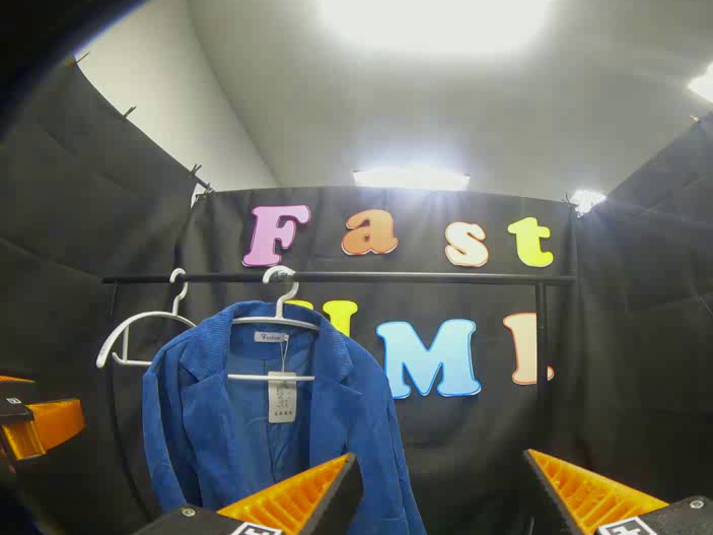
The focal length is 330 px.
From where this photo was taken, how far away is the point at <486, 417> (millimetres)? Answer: The point at <486, 417> sits about 893 millimetres away.
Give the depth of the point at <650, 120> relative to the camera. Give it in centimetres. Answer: I'd estimate 154.1 centimetres.
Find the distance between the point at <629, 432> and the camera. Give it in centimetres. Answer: The camera is 59.8 centimetres from the point at <629, 432>.
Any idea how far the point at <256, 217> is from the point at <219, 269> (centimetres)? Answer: About 29.1 centimetres, straight-line.
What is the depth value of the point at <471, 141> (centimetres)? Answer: That's 246.9 centimetres.
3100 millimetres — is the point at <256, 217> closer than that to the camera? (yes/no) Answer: Yes.
